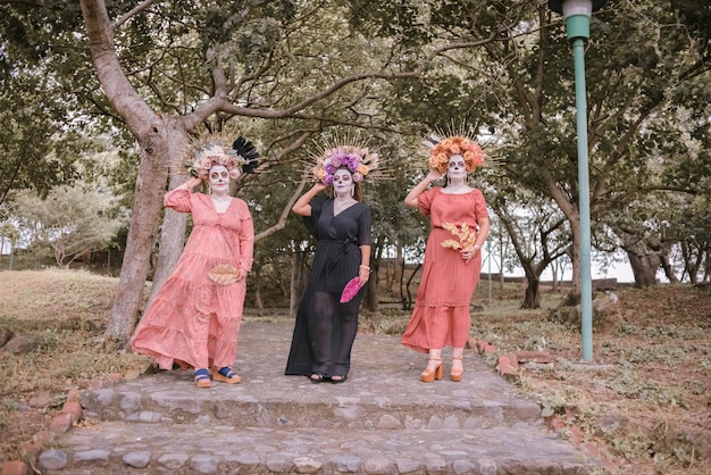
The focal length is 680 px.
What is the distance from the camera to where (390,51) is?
10.4 m

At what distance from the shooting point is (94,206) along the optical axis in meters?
25.9

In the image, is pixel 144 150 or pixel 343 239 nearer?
pixel 343 239

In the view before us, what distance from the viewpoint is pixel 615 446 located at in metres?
4.70

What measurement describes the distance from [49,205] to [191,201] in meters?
22.0

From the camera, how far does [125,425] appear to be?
4910mm

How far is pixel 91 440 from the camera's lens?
4.48 m

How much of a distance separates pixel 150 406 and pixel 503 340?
5524 mm

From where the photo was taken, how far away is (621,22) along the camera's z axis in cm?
871

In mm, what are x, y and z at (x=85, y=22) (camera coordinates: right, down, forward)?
(-3072, -2451, 7730)

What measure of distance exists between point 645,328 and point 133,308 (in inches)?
294

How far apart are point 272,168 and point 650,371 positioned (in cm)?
1008

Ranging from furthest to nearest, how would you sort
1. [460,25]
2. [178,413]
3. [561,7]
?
[460,25], [561,7], [178,413]

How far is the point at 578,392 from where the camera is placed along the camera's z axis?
5.58m

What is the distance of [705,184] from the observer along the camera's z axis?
1288cm

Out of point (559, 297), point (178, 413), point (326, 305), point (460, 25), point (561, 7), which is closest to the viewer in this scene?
point (178, 413)

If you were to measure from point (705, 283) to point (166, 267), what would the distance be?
43.4 ft

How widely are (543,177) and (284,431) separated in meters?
7.63

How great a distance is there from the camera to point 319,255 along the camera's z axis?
20.4ft

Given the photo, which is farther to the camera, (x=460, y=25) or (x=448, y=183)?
(x=460, y=25)

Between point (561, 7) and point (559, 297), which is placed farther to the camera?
point (559, 297)

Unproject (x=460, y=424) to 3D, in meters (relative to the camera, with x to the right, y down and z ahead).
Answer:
(0.79, 1.41, 5.13)

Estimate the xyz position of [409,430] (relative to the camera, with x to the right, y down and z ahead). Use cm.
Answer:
(40, 143, 504)
